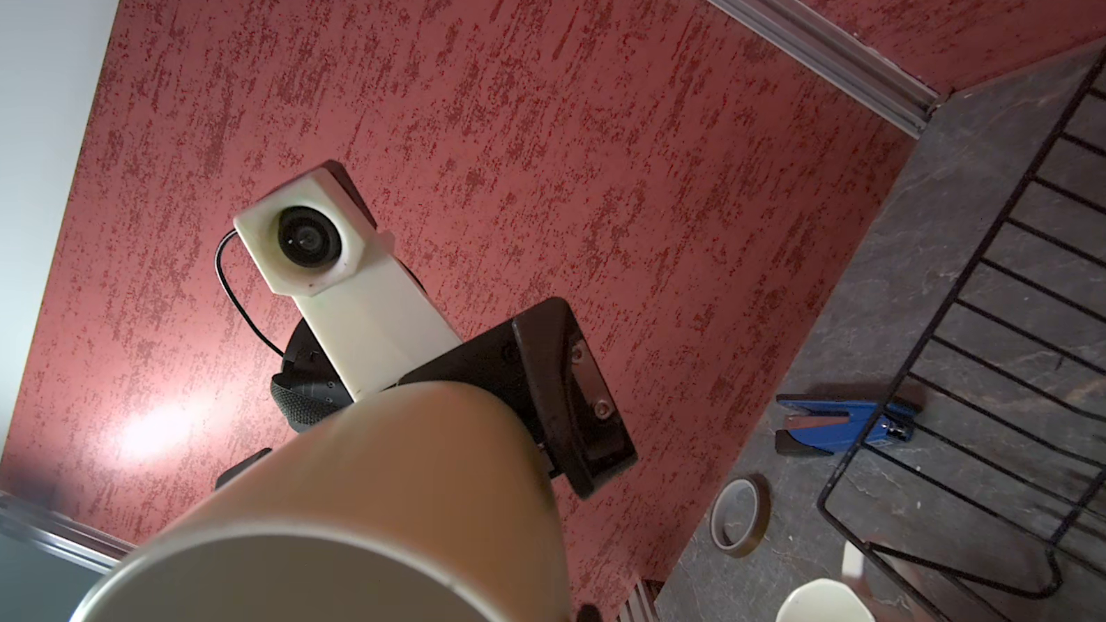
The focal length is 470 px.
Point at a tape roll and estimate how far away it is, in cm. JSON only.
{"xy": [745, 500], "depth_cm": 58.3}
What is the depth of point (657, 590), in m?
0.736
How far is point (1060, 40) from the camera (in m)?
0.448
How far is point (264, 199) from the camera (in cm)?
15.6
